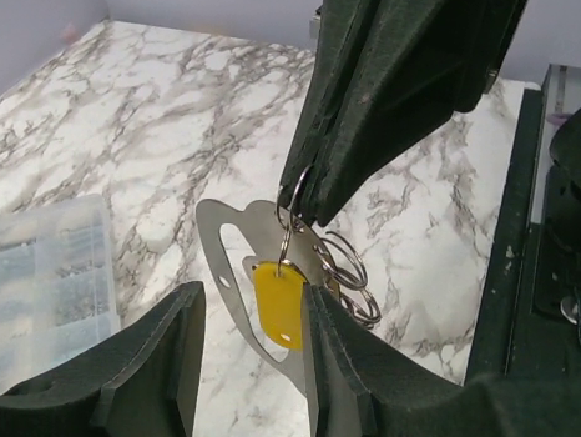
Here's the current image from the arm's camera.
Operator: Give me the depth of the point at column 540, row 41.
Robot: The camera is 0.656 metres from the point at column 540, row 41.
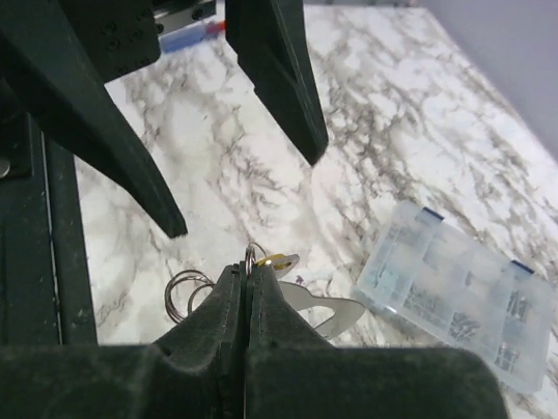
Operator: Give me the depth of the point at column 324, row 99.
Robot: The camera is 0.618 metres from the point at column 324, row 99.
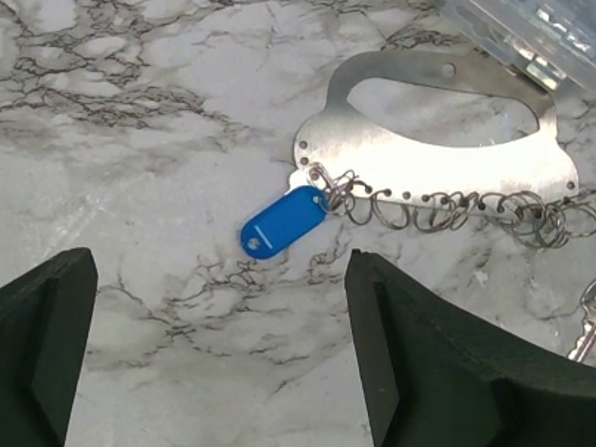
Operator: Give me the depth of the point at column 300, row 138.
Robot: The camera is 0.299 metres from the point at column 300, row 138.
